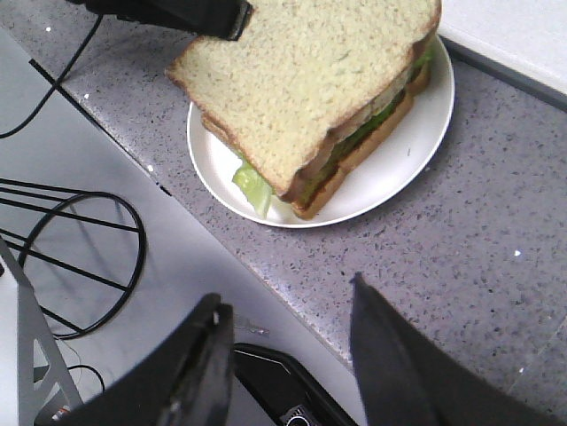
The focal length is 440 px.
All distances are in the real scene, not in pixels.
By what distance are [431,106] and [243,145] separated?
0.12m

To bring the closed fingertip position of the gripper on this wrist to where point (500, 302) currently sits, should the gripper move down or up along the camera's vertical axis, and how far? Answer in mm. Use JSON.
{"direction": "down", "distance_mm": 21}

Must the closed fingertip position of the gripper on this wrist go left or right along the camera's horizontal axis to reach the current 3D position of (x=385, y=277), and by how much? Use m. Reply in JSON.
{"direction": "right", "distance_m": 0.059}

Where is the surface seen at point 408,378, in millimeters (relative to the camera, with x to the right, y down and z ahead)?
(21, 29, 72)

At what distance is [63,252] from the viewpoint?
1424mm

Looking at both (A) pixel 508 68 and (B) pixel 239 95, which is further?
(A) pixel 508 68

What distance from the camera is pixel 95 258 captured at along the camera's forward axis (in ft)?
4.52

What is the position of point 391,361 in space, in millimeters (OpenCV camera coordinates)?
(20, 29, 80)

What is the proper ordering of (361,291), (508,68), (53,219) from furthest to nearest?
(53,219), (508,68), (361,291)

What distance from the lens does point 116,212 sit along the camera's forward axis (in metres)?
1.42

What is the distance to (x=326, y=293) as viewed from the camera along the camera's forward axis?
0.26 meters

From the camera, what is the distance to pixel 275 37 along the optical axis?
0.811 ft

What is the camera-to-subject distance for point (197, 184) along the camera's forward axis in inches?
12.72

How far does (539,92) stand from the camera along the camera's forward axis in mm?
267

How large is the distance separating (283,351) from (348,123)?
1.01 m

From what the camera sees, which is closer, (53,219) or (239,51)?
(239,51)

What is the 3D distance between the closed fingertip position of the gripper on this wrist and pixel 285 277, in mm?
160

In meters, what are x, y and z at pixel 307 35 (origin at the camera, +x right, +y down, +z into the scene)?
(0.015, -0.093, 0.243)

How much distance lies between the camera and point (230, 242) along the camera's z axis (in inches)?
11.67

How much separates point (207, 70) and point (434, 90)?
144 millimetres

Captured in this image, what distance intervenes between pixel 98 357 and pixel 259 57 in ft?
4.08

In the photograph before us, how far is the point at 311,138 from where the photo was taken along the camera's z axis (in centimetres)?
23.3

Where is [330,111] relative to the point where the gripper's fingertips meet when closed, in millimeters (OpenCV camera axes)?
(23, -80, 116)

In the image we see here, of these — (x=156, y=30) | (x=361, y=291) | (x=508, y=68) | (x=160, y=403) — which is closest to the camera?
(x=160, y=403)

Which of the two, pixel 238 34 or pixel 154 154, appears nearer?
pixel 238 34

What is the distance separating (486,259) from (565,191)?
0.192 ft

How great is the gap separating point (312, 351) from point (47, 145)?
4.091 feet
